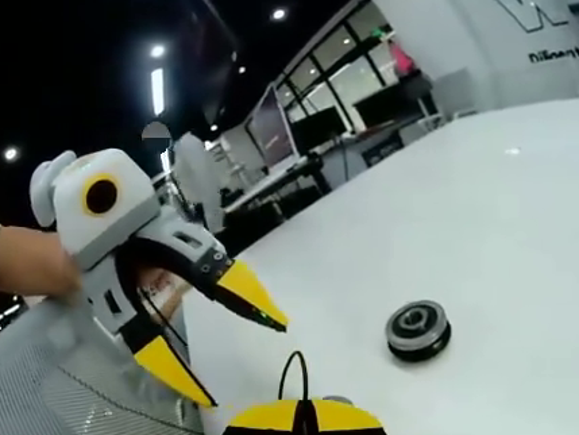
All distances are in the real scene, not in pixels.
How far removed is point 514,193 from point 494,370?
0.776 feet

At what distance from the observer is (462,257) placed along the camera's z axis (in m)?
0.218

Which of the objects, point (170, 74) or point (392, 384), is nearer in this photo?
point (392, 384)

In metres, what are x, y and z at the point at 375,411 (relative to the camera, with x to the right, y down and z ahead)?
(0.050, 0.111, 0.132)

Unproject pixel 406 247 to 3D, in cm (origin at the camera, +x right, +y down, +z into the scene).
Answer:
(12.5, 3.0, 28.5)

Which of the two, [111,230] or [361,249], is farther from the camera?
[361,249]

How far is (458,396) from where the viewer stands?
0.365ft

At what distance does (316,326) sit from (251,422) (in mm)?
177

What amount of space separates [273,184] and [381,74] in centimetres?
293.9

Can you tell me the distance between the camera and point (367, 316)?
0.219 metres

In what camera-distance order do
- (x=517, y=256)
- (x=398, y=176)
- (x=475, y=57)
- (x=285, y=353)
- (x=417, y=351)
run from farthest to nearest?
(x=475, y=57) → (x=398, y=176) → (x=285, y=353) → (x=517, y=256) → (x=417, y=351)

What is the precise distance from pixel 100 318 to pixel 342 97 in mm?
4005

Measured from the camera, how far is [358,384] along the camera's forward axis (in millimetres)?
159

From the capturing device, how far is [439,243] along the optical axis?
0.846ft

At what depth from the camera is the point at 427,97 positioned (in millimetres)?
1998

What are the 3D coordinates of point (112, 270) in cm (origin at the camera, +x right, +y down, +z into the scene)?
(-11.6, 3.1, 15.9)

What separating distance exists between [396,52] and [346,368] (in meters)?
2.553

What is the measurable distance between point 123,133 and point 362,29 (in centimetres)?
314.1

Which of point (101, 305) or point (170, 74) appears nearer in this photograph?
point (101, 305)

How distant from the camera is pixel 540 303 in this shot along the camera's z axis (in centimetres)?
12.5

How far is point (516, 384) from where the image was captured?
0.094m

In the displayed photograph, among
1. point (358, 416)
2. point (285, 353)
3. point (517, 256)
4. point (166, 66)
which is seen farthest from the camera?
point (166, 66)

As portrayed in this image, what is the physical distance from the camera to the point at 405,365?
152mm
